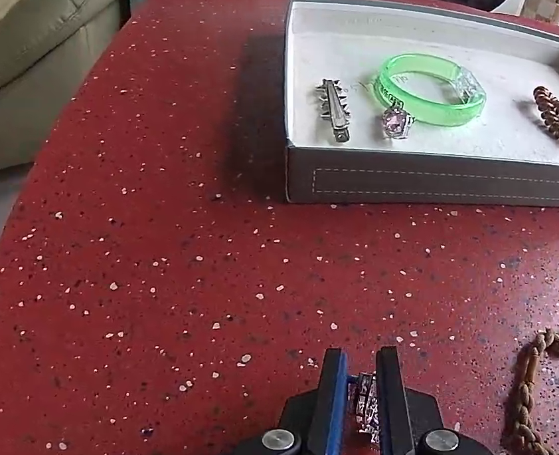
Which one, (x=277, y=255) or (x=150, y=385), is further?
(x=277, y=255)

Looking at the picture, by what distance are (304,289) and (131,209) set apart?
0.10 m

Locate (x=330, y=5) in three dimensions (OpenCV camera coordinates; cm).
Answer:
(3.5, -18.9, 31.1)

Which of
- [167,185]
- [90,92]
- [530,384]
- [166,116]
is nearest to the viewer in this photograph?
[530,384]

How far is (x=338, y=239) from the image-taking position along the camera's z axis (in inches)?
7.45

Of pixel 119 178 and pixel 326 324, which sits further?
pixel 119 178

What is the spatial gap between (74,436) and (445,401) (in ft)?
0.49

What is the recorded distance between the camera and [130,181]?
0.22 meters

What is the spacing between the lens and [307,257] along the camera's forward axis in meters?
0.18

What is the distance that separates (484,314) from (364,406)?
0.07 metres

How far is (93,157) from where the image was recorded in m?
0.24

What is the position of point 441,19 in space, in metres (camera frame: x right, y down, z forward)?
(0.135, -0.189, 0.312)

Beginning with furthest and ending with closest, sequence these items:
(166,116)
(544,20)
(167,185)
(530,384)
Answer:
(544,20) > (166,116) > (167,185) > (530,384)

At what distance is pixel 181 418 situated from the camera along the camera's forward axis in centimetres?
14.0

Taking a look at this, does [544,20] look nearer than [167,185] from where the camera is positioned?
No

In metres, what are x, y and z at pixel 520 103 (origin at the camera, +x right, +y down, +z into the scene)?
(0.181, -0.100, 0.267)

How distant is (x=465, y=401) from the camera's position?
137 mm

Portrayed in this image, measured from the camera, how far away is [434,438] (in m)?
0.07

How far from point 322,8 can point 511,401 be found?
319mm

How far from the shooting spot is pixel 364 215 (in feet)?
0.65

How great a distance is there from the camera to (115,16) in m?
0.94

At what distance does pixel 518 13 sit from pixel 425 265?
56.29 inches

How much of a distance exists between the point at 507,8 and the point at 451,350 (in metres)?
1.44
